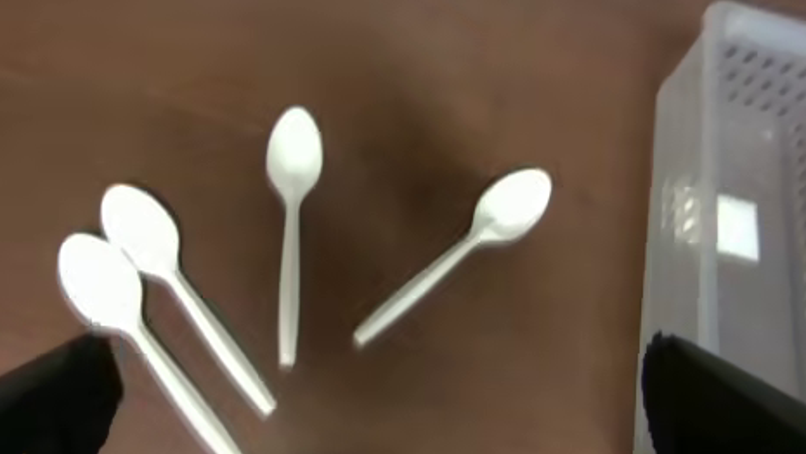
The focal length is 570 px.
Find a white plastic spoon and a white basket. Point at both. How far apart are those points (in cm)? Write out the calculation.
White plastic spoon: at (293, 156), depth ~ 38.4 cm
White basket: at (782, 281), depth ~ 38.2 cm
Gap across the image ~ 34.5 cm
Depth gap = 38.4 - 38.2 = 0.2 cm
Total distance = sqrt(gap across the image**2 + depth gap**2) = sqrt(34.5**2 + 0.2**2) = 34.5 cm
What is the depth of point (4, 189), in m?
0.36
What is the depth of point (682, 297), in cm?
30.9
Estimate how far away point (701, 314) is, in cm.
27.9
